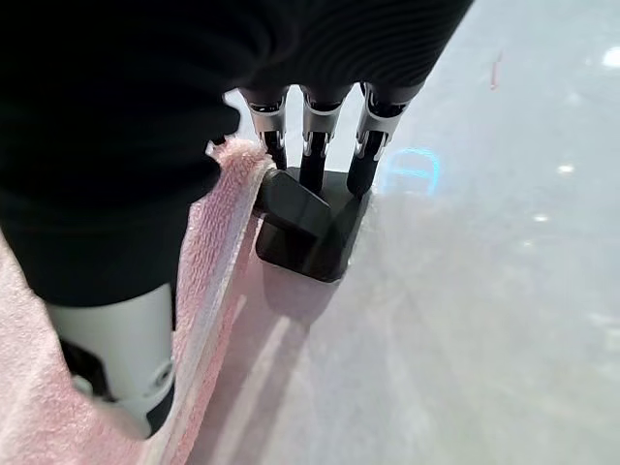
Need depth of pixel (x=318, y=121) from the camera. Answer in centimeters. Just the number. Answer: 15.8
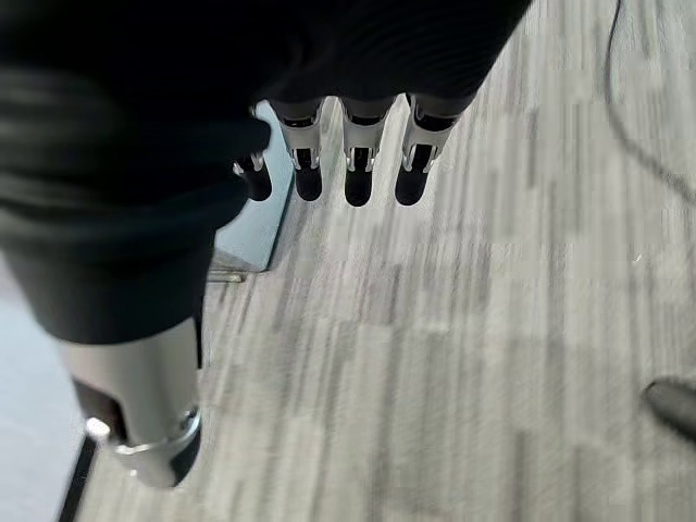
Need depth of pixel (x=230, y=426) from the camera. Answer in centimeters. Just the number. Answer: 89.7
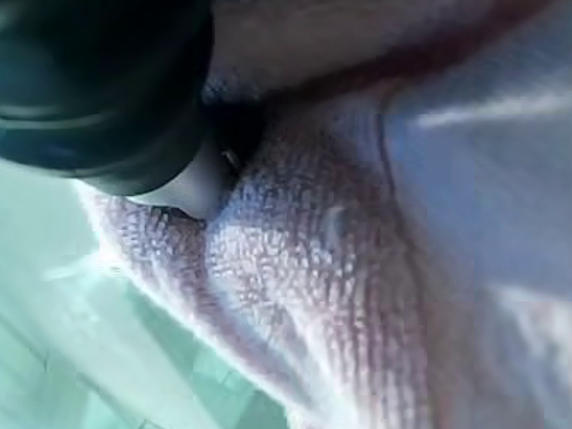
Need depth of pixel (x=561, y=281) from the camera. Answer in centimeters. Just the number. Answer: 9.7
